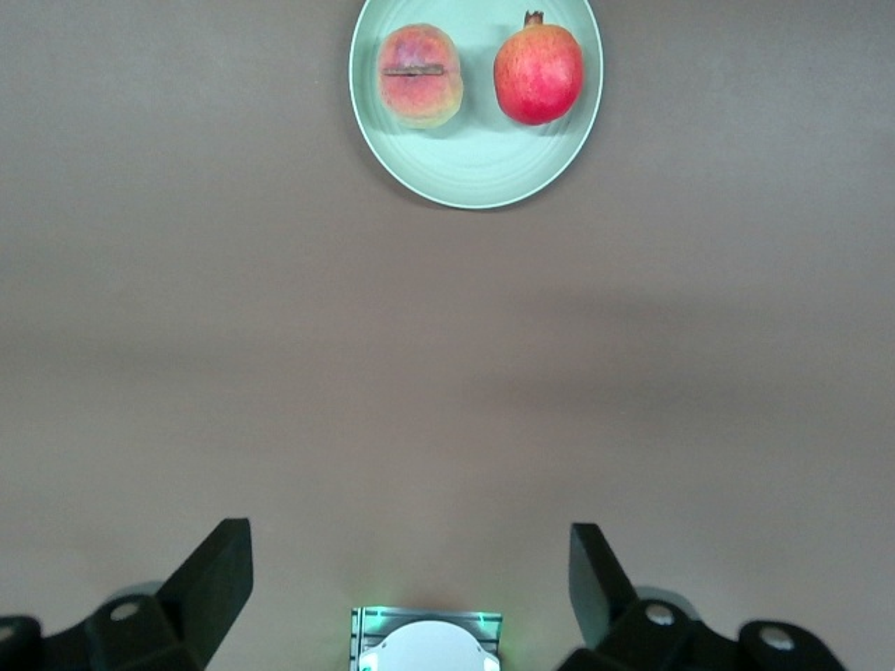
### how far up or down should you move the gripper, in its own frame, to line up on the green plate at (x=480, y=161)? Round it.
Move 19 centimetres up.

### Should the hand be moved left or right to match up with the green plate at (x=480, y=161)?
Right, no doubt.

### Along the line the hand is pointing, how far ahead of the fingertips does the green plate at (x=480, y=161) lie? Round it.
Approx. 38 centimetres.

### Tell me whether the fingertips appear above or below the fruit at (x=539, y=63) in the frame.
In the frame, the fingertips are below the fruit at (x=539, y=63).

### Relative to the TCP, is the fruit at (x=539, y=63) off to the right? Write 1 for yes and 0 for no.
1

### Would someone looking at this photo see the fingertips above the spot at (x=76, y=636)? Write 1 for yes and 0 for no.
1.

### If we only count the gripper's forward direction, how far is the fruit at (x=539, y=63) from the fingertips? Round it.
30 centimetres from the fingertips.

